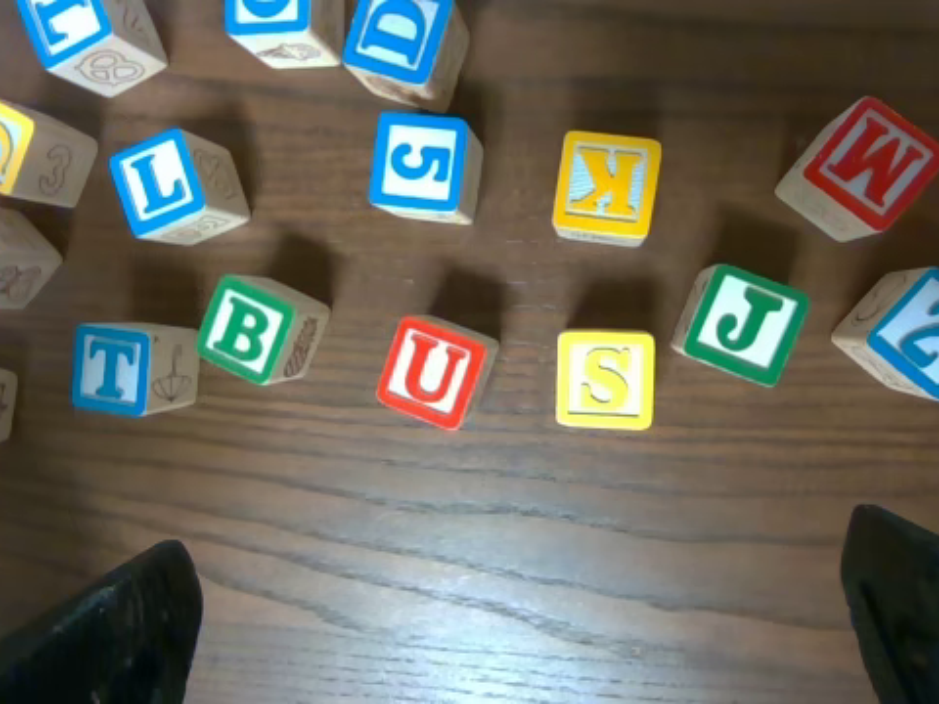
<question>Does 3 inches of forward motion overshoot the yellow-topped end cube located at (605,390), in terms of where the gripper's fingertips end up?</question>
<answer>no</answer>
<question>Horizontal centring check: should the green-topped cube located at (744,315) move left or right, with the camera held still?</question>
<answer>left</answer>
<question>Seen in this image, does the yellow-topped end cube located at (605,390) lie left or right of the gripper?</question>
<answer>right</answer>
